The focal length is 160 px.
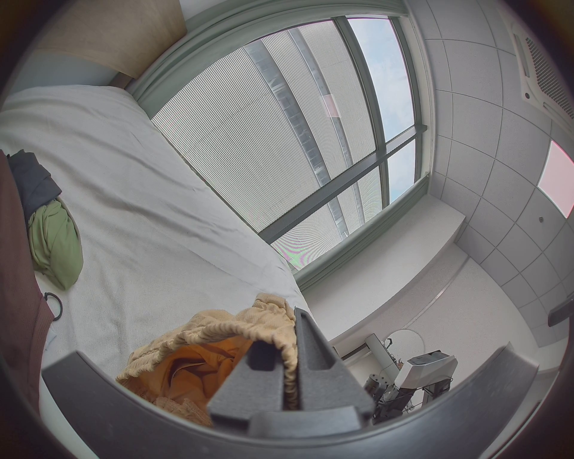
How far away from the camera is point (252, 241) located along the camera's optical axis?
112.1 centimetres

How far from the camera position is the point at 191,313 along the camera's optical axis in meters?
0.302

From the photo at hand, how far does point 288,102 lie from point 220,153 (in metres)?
0.635

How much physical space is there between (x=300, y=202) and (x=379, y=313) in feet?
6.761

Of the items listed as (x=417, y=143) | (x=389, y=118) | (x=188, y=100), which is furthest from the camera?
(x=417, y=143)

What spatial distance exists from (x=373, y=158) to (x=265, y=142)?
1192mm

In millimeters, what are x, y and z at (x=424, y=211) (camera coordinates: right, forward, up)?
(2221, 1980, 292)

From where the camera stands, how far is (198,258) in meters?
0.455

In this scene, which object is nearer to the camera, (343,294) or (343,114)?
(343,114)

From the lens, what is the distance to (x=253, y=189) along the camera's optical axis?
4.225 ft

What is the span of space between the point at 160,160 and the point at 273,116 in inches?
33.05

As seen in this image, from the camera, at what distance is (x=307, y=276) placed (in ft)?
6.362

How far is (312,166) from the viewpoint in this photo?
137.4 centimetres

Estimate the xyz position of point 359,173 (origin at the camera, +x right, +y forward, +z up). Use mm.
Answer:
(751, 1454, 573)

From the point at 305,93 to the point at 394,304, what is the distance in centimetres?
290.1

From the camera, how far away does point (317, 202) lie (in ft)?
4.853

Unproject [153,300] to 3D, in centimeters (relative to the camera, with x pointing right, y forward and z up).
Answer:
(-26.7, 23.2, -14.2)

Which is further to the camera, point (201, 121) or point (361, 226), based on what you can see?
point (361, 226)

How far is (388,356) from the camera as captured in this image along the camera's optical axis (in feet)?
4.609

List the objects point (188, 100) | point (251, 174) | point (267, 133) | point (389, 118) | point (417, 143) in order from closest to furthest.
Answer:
point (188, 100) → point (267, 133) → point (251, 174) → point (389, 118) → point (417, 143)

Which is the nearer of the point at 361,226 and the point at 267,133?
the point at 267,133

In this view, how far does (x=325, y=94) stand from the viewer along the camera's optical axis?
1.000 meters

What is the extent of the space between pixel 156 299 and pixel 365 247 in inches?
93.78
